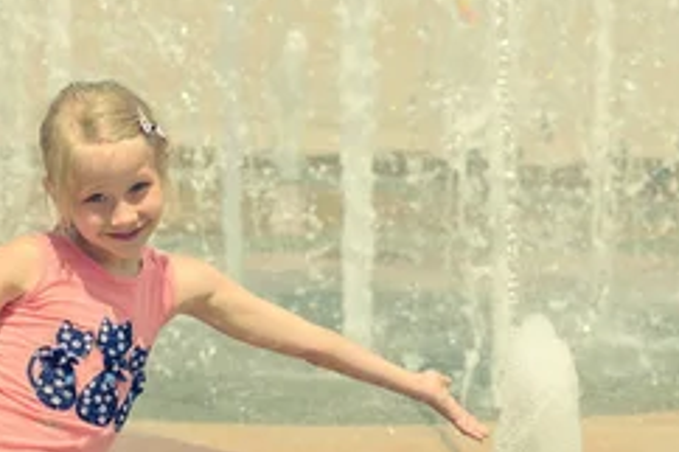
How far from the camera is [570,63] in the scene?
19603mm

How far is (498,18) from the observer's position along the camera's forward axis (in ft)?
31.0

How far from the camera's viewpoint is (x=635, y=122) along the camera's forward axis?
18400 mm

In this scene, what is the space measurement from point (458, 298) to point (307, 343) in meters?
7.57

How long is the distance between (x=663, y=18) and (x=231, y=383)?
460 cm

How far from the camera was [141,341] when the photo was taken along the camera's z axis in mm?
4643

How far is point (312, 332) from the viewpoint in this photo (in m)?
4.73

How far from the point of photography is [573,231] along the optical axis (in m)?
14.3

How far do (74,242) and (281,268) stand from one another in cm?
847

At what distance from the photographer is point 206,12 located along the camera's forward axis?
25705mm

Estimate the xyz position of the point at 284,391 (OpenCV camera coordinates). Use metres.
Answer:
(-0.19, 0.57, 10.35)

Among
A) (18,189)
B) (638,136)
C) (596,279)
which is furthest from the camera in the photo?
(638,136)

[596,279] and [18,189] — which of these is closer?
[596,279]

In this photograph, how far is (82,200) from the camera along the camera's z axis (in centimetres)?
453

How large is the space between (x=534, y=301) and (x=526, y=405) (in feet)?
21.2

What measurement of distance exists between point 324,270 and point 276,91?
3.61 metres

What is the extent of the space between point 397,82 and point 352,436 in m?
12.3

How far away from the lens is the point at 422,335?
446 inches

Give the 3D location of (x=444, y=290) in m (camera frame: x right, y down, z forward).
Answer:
(0.44, 0.27, 12.50)

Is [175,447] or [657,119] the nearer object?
[175,447]

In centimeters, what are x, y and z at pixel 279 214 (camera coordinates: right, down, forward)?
(-30, -6, 1497)

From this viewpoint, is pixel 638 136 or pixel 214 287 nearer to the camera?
pixel 214 287

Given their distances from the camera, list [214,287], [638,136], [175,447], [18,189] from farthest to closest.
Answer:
[638,136]
[18,189]
[175,447]
[214,287]
